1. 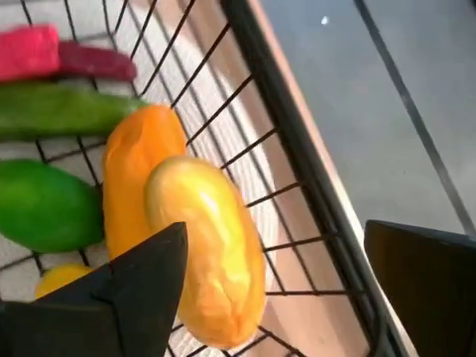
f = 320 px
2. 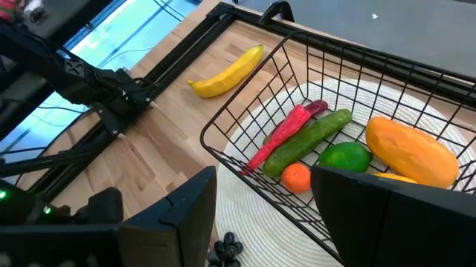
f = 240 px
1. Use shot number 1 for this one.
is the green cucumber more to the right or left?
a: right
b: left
b
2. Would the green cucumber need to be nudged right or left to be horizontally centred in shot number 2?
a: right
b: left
b
